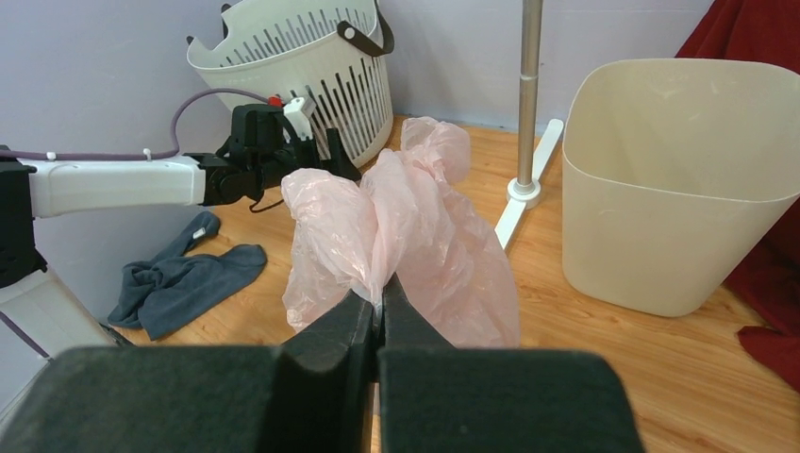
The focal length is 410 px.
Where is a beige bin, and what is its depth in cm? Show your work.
Pixel: (681, 134)
Endpoints: (681, 59), (681, 314)
Span in pixels = 314 - 59 = 255 px
Physical span ≈ 31.0 cm
Distance from the camera = focal length × physical span / span in pixels = 410 × 31.0 / 255 = 49.8 cm
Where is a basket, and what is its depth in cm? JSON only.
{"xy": [304, 47], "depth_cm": 61.7}
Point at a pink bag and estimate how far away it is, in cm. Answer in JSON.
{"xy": [398, 226], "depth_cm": 13.6}
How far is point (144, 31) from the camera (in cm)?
76.9
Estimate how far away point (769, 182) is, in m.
0.427
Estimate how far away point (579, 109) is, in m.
0.477
